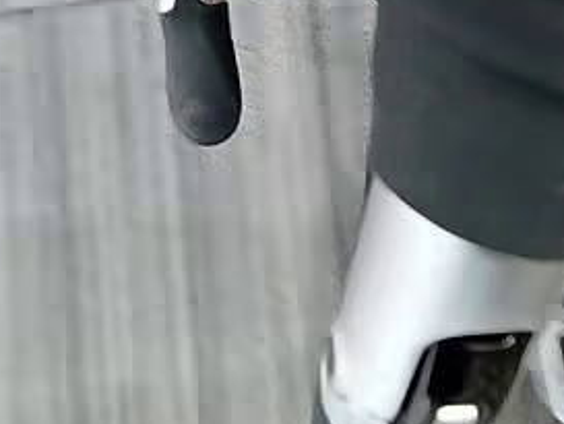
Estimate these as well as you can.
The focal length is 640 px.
[INFO] point (1, 315) z-depth (inches): 23
[INFO] distance from camera to point (343, 152) (inches): 21
[INFO] sensor-to-point (131, 38) distance (inches): 22
